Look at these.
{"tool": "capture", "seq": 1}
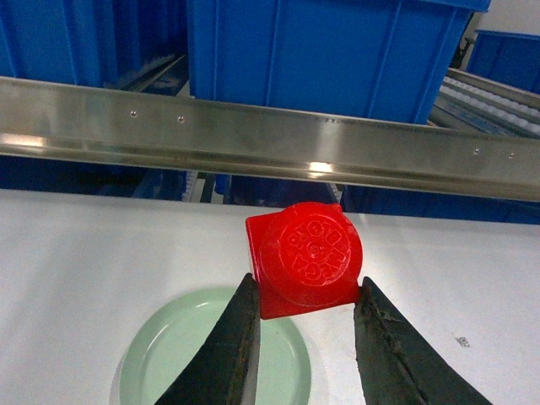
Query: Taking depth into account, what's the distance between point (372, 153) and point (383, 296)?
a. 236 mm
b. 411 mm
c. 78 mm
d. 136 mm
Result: b
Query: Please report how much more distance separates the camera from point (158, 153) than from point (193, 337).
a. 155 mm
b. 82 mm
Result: b
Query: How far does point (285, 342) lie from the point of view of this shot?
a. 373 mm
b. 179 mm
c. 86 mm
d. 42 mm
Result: a
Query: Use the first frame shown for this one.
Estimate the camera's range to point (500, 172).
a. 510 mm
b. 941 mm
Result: a
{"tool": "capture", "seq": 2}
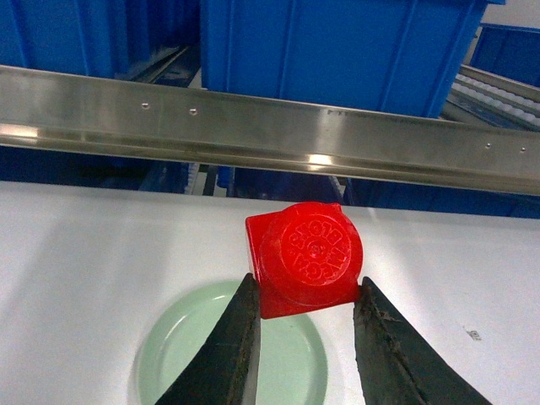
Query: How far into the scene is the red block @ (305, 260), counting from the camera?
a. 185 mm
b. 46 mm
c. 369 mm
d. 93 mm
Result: d
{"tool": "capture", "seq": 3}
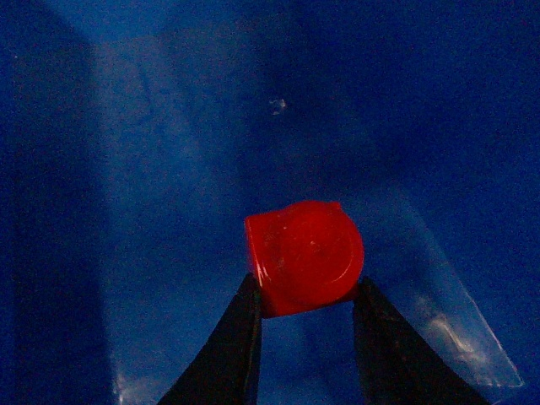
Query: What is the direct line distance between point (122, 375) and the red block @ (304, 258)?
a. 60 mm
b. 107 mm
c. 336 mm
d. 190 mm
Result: d
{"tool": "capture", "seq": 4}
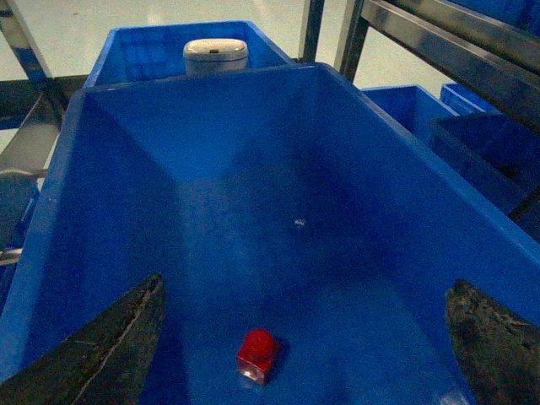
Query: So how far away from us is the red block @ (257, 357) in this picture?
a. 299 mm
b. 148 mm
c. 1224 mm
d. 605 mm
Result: a
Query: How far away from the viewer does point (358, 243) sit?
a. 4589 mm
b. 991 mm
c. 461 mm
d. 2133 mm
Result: c
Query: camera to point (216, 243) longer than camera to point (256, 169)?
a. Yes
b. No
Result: b
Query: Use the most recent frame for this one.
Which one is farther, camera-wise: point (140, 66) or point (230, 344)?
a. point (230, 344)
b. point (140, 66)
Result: b
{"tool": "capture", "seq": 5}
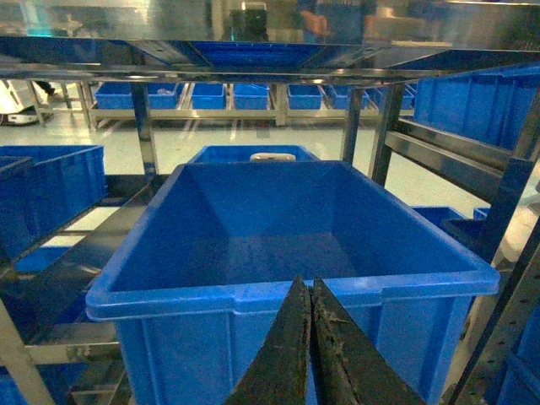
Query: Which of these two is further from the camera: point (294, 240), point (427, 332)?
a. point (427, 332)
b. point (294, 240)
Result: b
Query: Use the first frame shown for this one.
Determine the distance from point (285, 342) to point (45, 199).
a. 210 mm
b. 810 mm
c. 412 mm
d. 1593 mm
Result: c
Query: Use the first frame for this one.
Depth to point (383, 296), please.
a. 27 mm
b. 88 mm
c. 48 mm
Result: b
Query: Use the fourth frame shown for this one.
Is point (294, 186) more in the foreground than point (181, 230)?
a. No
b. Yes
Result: a
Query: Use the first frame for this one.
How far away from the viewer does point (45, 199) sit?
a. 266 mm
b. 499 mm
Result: b
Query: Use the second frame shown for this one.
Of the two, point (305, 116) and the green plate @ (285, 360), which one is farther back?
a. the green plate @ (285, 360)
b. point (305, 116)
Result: b
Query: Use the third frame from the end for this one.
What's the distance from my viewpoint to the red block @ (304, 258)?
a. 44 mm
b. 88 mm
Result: b
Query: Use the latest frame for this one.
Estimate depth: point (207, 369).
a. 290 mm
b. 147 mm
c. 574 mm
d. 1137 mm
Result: a
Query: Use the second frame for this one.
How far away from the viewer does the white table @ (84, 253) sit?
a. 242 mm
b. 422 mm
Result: b
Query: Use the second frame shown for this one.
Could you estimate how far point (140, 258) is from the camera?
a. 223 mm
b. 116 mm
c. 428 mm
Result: c
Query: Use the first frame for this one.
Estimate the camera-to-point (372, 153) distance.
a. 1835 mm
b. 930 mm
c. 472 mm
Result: c
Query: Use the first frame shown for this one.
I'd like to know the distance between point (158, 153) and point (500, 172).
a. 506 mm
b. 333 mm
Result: a
